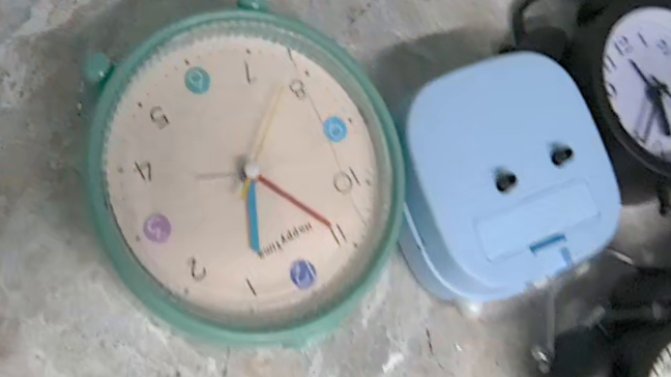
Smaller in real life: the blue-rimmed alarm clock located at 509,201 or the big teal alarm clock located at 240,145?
the blue-rimmed alarm clock
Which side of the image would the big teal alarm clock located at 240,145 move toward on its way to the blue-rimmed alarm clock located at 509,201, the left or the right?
right
